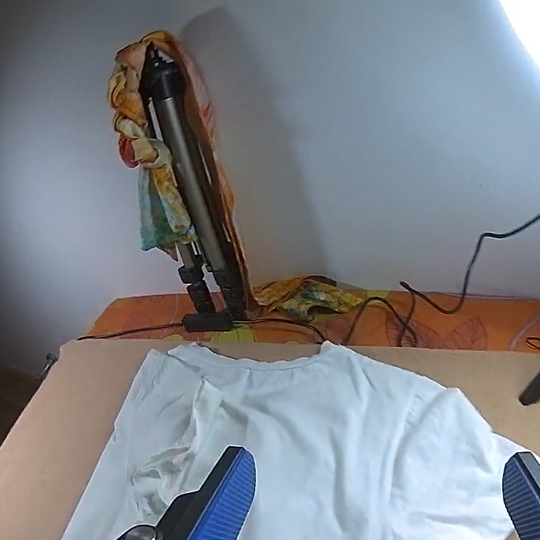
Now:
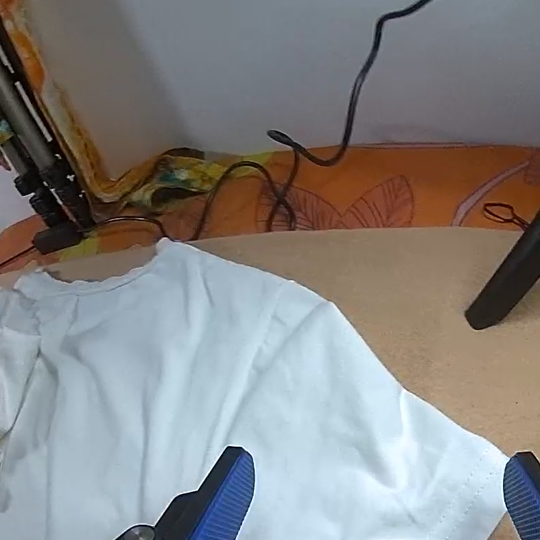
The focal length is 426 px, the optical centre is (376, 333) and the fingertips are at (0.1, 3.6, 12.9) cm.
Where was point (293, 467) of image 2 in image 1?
[442, 468]
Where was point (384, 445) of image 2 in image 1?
[487, 457]
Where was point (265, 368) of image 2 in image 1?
[415, 422]
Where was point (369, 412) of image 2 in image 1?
[479, 441]
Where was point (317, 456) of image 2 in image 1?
[455, 462]
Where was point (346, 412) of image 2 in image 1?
[468, 442]
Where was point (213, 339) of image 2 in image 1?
[378, 406]
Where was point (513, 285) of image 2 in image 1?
out of view
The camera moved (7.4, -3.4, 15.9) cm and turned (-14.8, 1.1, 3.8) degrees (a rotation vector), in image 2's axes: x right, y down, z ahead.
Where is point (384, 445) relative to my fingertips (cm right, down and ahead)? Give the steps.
Same point in image 1: (487, 457)
Lens distortion: small
Corrected for the turn = (487, 457) rotated by (14.8, -1.1, -3.8) degrees = (478, 336)
Shift in y = 336 - 445 = -109 px
Pixels from centre = 336 - 333 = 3 px
Depth = (focal length × move down - pixels from centre × move ahead) / shift = (426 × (-3.4) - 3 × 15.9) / (-109) = (-1448.4 - 47.7) / (-109) = -1496.1 / (-109) = 13.7 cm
Right of the camera = (x - centre x) × depth / focal length = (384 - 376) × 13.7 / 426 = 0.3 cm
Down from the camera = (y - centre y) × depth / focal length = (445 - 333) × 13.7 / 426 = 3.6 cm
From the fingertips = (right, down, depth) - fingertips = (0.3, 3.6, 13.7) - (0.1, 3.6, 12.9) = (0.2, 0.0, 0.8) cm
Is that point where the fingertips would close? maybe
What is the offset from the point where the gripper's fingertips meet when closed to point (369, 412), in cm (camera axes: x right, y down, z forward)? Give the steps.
Same point in image 1: (479, 441)
Lens distortion: too large to triangulate
Depth ≈ 15.0 cm
Right of the camera = (x - centre x) × depth / focal length = (369 - 376) × 15.0 / 426 = -0.2 cm
Down from the camera = (y - centre y) × depth / focal length = (412 - 333) × 15.0 / 426 = 2.8 cm
From the fingertips = (right, down, depth) - fingertips = (-0.2, 2.8, 15.0) - (0.1, 3.6, 12.9) = (-0.3, -0.8, 2.1) cm
Is that point where the fingertips would close? no
